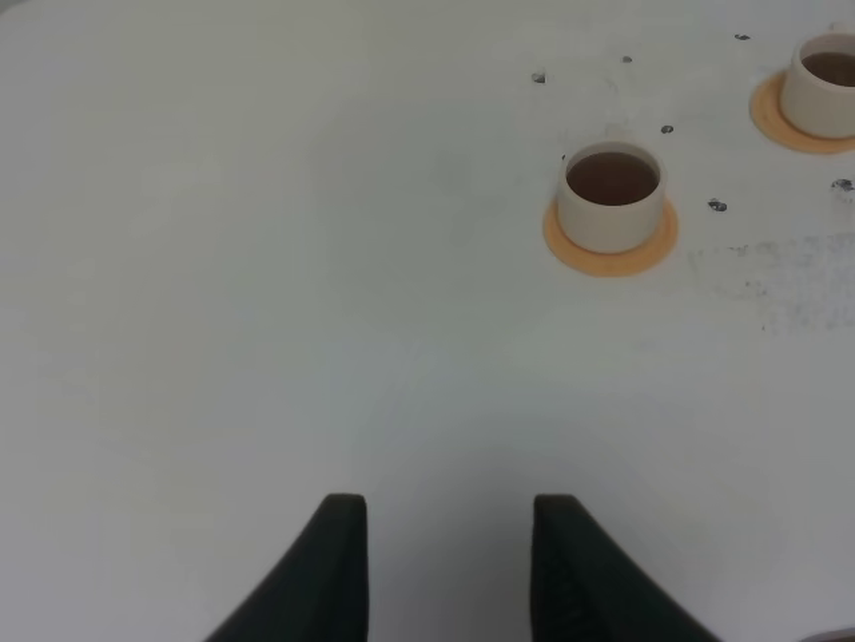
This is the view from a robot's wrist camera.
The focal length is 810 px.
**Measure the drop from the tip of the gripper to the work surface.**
0.218 m

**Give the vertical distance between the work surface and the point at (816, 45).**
0.046 m

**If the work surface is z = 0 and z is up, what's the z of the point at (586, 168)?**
0.031 m

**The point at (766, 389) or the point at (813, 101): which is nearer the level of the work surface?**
the point at (766, 389)

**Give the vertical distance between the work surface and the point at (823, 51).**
0.042 m

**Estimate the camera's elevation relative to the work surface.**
0.334 m

